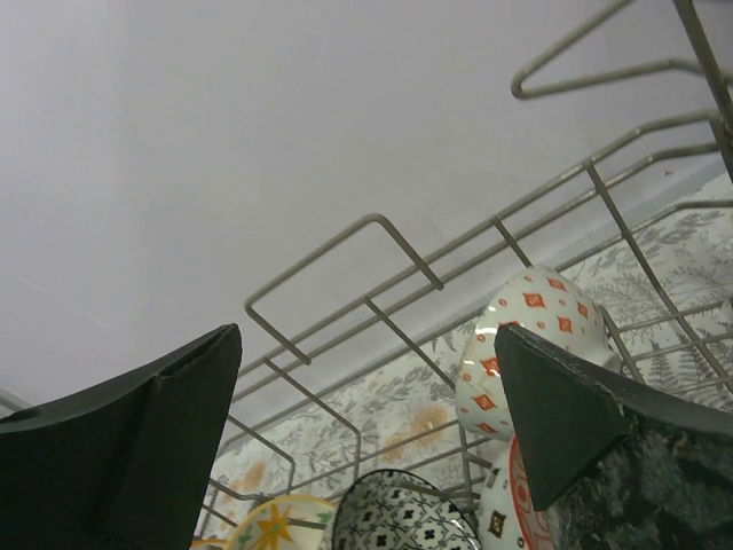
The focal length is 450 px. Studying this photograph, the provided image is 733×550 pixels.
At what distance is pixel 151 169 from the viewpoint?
43.2 centimetres

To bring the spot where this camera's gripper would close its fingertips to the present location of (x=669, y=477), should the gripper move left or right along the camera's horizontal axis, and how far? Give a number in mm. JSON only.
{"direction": "right", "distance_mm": 44}

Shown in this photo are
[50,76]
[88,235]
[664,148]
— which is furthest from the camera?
[88,235]

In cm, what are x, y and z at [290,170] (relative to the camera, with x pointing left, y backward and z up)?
(7.7, -43.0, 10.6)

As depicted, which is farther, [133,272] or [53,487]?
[133,272]

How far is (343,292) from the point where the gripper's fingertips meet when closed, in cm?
36.2

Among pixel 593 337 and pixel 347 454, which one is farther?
pixel 347 454

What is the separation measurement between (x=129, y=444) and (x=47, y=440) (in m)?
0.022

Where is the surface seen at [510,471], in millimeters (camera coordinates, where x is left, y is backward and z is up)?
(-63, -202, -87)

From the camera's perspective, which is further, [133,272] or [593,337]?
[133,272]

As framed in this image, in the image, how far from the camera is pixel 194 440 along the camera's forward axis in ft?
0.363

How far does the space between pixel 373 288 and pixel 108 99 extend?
31.2 centimetres

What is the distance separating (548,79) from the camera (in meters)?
0.381

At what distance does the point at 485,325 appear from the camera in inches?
10.16

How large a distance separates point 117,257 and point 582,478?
516 mm

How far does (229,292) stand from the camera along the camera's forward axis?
513mm

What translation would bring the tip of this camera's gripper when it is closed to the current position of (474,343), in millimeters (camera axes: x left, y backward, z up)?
(-61, -110, -18)

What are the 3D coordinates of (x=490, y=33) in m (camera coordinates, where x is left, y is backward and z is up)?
(-0.098, -0.363, 0.201)

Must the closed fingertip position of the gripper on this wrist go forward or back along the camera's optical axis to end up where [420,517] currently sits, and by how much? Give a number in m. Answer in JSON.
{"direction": "forward", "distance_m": 0.129}

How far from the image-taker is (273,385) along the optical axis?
59.9 cm

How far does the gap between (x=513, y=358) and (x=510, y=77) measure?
0.325 m

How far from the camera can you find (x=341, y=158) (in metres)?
0.423

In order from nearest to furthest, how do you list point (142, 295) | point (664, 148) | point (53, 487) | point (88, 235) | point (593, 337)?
point (53, 487), point (593, 337), point (664, 148), point (88, 235), point (142, 295)

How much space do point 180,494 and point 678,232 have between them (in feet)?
1.441

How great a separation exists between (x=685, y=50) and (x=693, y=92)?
37 millimetres

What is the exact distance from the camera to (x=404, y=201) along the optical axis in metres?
0.446

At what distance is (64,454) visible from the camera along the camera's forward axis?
6.5cm
